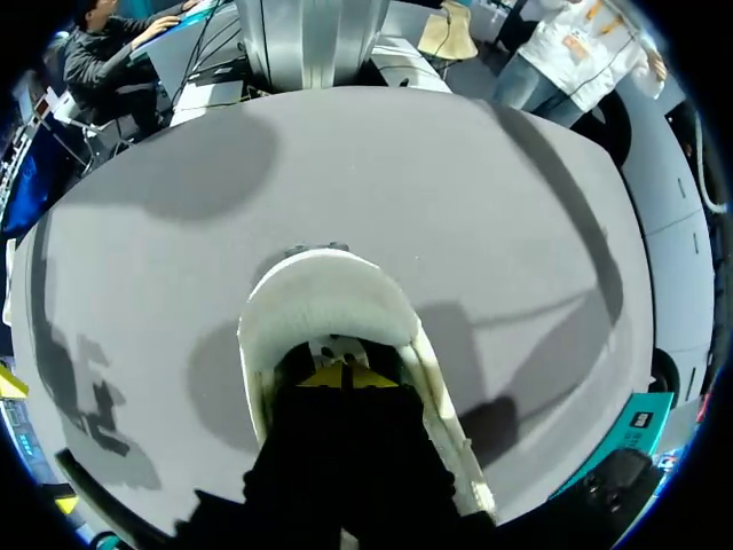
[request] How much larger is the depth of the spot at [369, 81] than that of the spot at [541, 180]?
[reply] 314 millimetres
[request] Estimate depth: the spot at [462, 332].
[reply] 177 millimetres
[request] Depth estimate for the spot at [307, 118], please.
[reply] 198 millimetres
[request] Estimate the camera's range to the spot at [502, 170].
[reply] 220 millimetres
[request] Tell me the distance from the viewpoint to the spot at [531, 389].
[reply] 177 millimetres
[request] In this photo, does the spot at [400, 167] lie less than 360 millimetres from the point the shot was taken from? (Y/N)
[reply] Y
